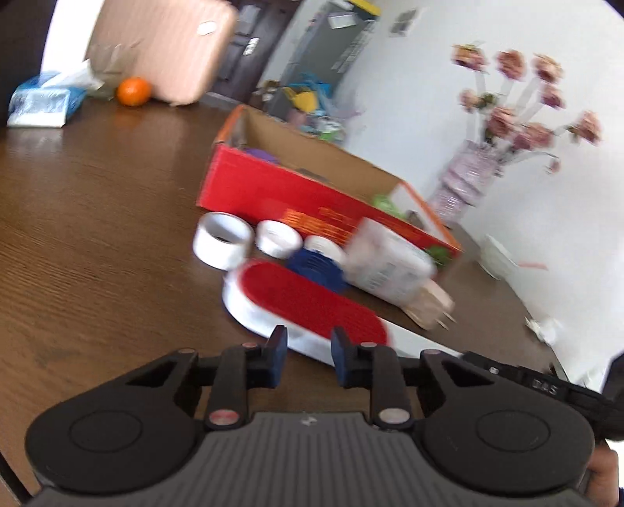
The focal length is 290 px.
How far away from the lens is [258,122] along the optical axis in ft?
1.392

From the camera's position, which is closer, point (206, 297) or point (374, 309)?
point (206, 297)

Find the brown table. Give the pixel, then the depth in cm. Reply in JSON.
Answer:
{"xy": [98, 242], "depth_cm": 17.8}

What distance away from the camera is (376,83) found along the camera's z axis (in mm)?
1887

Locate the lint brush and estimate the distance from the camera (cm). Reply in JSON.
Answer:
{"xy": [304, 308], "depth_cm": 19.6}

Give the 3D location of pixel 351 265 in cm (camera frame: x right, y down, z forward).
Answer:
(3.9, 0.5, 28.1)

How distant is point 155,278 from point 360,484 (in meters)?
0.190

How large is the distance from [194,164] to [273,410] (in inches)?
11.97

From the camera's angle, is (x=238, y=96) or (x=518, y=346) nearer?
(x=518, y=346)

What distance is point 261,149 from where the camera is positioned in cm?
45.2

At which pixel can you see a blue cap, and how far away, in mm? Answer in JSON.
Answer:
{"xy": [316, 269], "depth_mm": 253}

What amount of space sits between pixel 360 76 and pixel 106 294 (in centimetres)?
272.0

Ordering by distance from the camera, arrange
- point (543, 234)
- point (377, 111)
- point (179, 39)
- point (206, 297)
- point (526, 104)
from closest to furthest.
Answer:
point (206, 297) < point (179, 39) < point (543, 234) < point (526, 104) < point (377, 111)

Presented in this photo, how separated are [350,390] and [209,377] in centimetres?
13.2

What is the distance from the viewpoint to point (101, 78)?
33.1 cm

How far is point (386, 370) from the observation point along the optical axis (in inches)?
3.28

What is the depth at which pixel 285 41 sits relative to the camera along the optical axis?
352.2 centimetres

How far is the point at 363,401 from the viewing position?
19.1cm

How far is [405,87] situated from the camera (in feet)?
4.963

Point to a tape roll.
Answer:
(222, 242)

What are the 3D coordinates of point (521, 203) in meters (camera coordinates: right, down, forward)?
(0.638, -0.173, 0.703)
